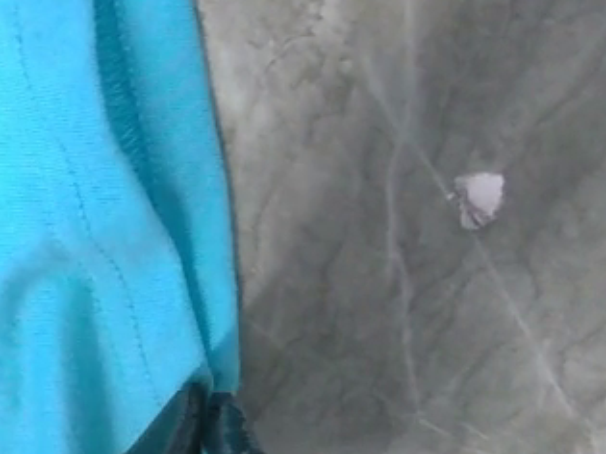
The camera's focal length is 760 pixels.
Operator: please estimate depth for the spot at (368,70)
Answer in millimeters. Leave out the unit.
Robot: 131
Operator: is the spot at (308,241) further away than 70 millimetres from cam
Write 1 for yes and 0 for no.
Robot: 1
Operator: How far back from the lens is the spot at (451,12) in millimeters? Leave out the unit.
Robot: 128
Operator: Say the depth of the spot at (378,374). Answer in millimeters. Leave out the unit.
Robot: 146
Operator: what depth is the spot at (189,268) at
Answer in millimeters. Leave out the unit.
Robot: 138
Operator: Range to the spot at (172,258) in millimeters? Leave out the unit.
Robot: 136
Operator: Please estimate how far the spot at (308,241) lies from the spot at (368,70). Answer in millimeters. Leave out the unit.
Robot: 31
